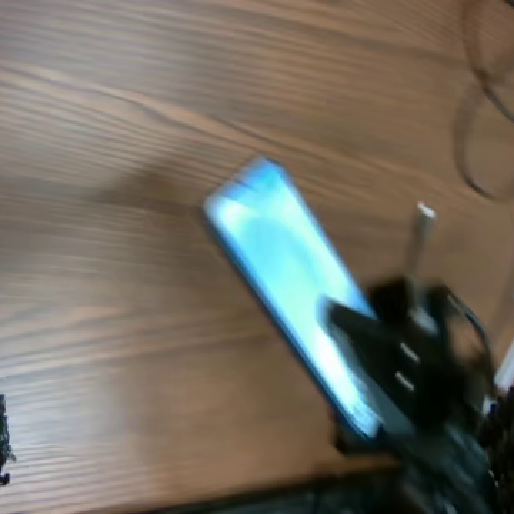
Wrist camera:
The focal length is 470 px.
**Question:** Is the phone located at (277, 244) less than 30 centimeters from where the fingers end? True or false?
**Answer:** True.

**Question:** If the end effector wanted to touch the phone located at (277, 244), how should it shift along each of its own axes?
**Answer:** Right 2.3 centimeters, down 3.2 centimeters, forward 15.9 centimeters.

